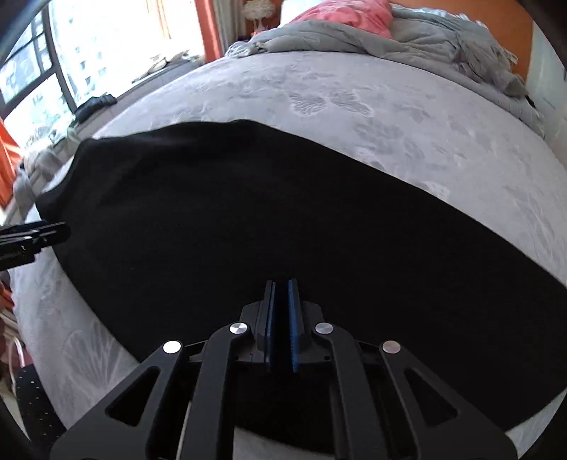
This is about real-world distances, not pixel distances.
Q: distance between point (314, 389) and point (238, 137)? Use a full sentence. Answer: A straight line from point (314, 389) to point (238, 137) would be 23.9 centimeters long.
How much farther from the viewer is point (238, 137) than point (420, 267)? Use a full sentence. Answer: Behind point (420, 267), at a greater camera distance, sits point (238, 137), by 9.6 centimeters.
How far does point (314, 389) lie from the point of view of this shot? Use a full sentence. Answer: From the viewpoint of this photo, point (314, 389) is 9.1 centimeters away.
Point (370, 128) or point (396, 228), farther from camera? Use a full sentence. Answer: Comparing point (370, 128) with point (396, 228), the object at greater depth is point (370, 128).
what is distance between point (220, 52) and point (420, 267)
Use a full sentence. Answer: Measured in 3D, the distance from point (220, 52) to point (420, 267) is 196.4 centimeters.
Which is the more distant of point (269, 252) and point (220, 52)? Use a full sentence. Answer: Between point (269, 252) and point (220, 52), the one lying at greater depth is point (220, 52).
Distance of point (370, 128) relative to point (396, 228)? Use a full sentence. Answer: The segment joining point (396, 228) and point (370, 128) has a length of 16.4 centimeters.
